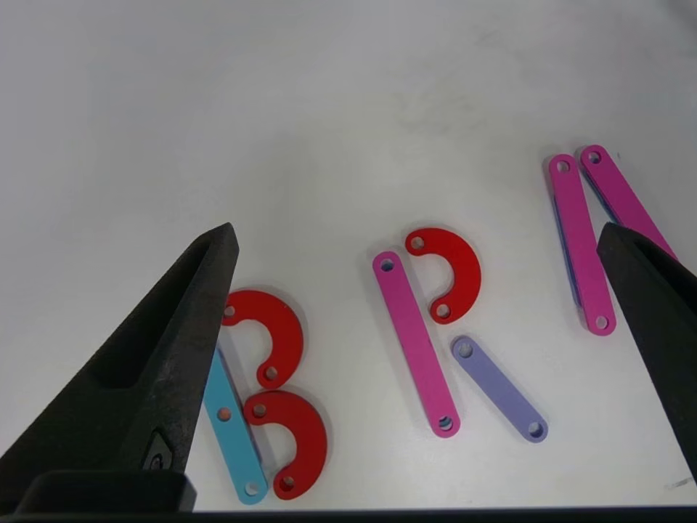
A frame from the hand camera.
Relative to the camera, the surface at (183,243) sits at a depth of 33.9 centimetres.
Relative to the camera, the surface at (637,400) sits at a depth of 31.1 centimetres.
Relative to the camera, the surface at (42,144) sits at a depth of 35.5 centimetres.
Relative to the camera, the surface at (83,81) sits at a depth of 36.0 centimetres.
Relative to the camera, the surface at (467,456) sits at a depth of 31.3 centimetres.
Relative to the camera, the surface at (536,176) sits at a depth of 33.3 centimetres.
